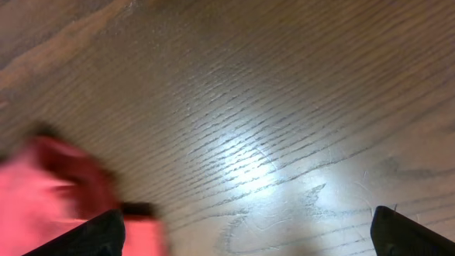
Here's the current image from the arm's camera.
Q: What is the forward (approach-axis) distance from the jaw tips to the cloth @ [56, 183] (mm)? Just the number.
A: 95
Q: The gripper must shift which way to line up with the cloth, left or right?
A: left
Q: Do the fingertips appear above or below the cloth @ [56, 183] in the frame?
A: below
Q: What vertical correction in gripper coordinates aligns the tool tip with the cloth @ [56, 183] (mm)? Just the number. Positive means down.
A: 48
